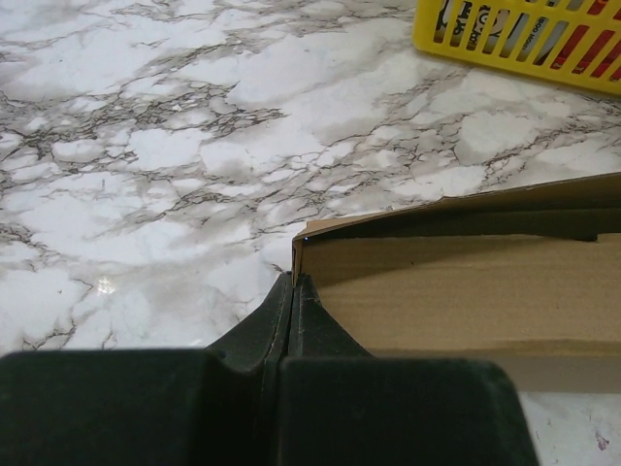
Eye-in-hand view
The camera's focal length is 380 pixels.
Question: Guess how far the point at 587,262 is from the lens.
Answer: That's 192 millimetres.

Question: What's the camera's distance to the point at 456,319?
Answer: Depth: 167 millimetres.

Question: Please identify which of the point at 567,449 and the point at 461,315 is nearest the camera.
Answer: I'd say the point at 461,315.

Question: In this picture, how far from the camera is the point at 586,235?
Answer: I'd say 198 millimetres.

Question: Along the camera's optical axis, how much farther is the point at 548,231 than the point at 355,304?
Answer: Looks like 36 millimetres.

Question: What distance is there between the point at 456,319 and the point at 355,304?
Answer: Around 47 millimetres, point to point.

